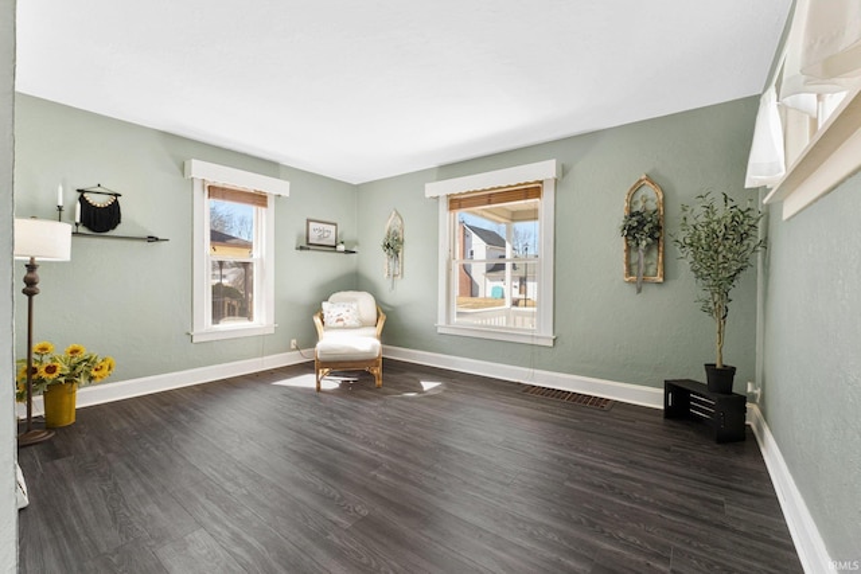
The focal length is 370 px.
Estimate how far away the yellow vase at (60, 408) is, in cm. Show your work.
Edge pixels: (59, 383), (59, 428)
Actual size ≈ 32.1 cm
Apparent size = 428 - 383 = 45 px
Depth = focal length × actual size / apparent size = 370 × 32.1 / 45 = 263.9 cm
